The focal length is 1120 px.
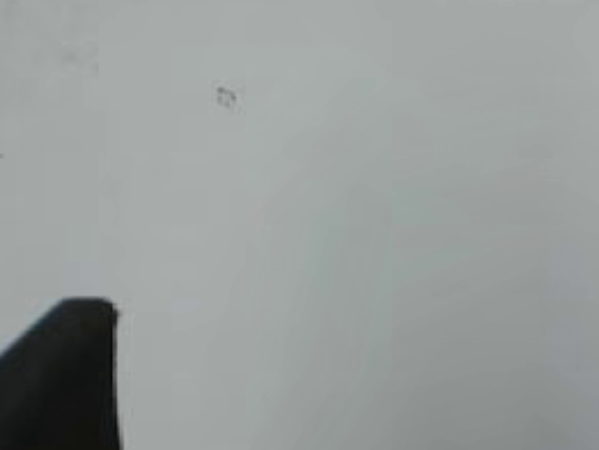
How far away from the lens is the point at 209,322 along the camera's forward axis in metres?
0.361

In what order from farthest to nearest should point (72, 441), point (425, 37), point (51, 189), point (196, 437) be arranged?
point (425, 37) → point (51, 189) → point (196, 437) → point (72, 441)

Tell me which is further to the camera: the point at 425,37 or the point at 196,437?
the point at 425,37

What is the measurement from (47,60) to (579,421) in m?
0.226

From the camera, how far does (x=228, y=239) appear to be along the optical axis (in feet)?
1.236

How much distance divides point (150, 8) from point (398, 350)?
16.8 cm

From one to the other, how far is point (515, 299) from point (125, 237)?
12.9 cm

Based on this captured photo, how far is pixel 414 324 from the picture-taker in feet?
1.181

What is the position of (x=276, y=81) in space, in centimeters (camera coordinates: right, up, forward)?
(-0.8, 5.3, 41.2)

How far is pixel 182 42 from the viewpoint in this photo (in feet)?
1.383

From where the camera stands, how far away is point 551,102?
1.337ft

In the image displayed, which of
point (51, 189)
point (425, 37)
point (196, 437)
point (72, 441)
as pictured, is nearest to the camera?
point (72, 441)

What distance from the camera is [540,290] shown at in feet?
1.203

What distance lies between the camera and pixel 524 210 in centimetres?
38.3

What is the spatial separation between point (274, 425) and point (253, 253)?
2.35 inches

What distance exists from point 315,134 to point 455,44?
6.9cm

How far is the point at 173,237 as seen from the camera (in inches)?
14.85

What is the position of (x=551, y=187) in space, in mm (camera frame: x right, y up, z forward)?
(88, 13, 388)

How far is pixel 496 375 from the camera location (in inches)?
13.81

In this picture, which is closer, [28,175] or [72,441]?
[72,441]

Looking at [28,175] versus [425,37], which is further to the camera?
[425,37]

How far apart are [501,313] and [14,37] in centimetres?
20.5

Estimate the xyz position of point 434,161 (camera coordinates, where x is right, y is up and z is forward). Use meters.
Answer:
(0.048, 0.022, 0.393)
